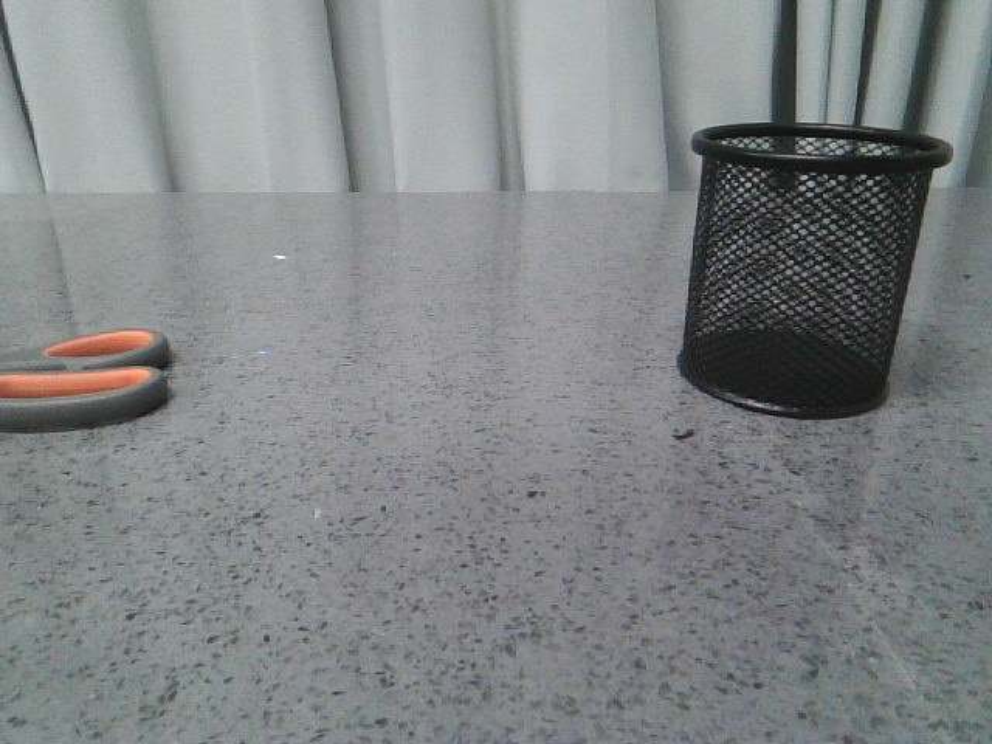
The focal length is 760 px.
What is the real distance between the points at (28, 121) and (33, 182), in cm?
5.0
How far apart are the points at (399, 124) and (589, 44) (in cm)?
17.3
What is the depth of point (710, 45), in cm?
66.8
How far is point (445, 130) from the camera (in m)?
0.654
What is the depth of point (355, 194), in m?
0.713
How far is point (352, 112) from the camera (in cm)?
69.6
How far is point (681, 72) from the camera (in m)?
0.687
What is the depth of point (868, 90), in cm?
67.4
